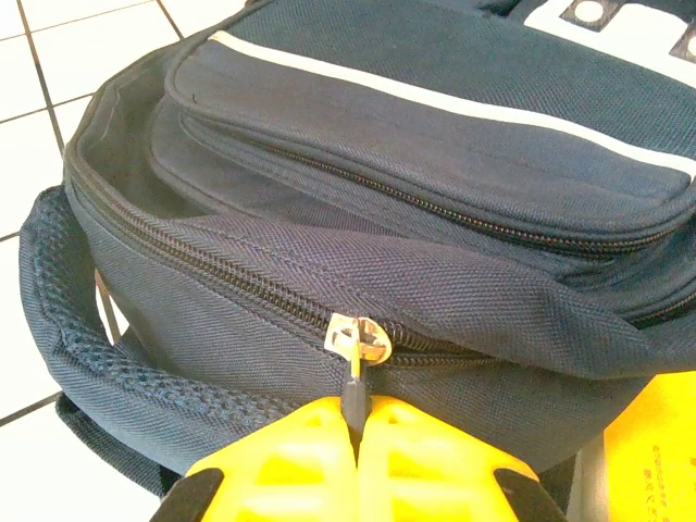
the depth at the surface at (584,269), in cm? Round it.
13 cm
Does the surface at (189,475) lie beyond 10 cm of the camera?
no
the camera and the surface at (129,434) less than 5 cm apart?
no
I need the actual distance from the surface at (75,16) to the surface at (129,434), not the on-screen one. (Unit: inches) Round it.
14 in
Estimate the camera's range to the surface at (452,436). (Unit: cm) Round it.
7 cm
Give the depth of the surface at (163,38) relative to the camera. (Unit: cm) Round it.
32 cm
